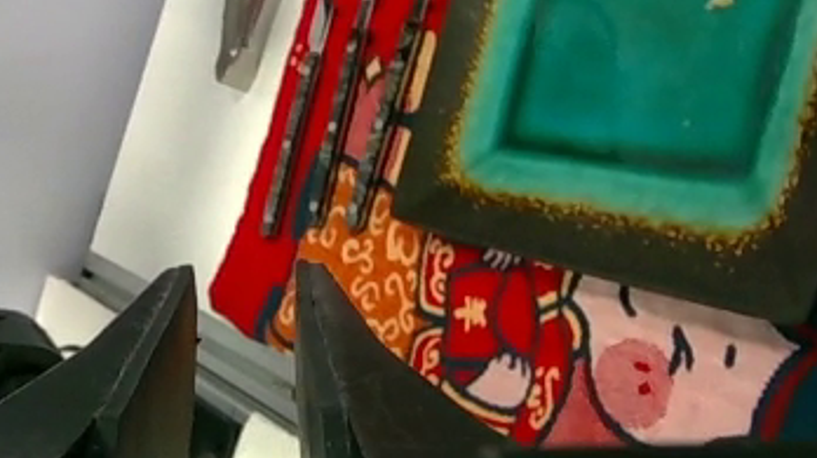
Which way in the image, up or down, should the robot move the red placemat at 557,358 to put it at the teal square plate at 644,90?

up

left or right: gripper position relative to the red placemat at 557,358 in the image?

left

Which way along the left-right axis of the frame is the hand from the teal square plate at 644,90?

left

